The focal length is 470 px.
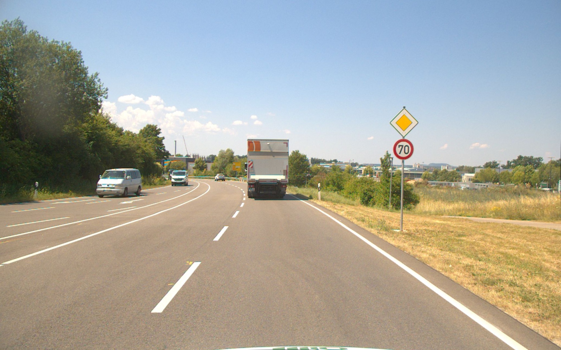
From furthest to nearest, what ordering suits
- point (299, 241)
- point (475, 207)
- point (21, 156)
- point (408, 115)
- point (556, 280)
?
1. point (21, 156)
2. point (475, 207)
3. point (408, 115)
4. point (299, 241)
5. point (556, 280)

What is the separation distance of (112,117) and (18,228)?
43438 mm

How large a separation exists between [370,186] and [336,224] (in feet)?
143

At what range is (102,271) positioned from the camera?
7.24 m

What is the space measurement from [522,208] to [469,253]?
60.9 feet

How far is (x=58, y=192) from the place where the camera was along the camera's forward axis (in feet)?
111

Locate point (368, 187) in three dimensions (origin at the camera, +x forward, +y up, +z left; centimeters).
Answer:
(5684, -180, -999)

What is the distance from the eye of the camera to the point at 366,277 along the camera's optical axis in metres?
6.79

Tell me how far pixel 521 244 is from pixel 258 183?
62.5 feet

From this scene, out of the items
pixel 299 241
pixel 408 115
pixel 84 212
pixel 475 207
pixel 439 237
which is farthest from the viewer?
pixel 475 207

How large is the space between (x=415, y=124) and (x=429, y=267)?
677 centimetres

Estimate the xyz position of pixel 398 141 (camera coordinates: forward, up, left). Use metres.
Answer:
(13.68, 0.85, -3.28)

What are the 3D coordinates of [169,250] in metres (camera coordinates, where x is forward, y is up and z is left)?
(9.33, -1.48, 2.28)

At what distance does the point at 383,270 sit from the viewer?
7.42m

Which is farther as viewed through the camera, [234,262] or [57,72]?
[57,72]

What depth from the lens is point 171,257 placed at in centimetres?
847

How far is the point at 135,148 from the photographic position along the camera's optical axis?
59.2 meters

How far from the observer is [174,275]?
6986 millimetres

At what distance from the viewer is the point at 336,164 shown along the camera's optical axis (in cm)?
7471

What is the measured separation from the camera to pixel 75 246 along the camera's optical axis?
10040 millimetres

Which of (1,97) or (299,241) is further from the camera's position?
(1,97)

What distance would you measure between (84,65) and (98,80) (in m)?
1.57

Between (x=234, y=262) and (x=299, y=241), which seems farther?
(x=299, y=241)
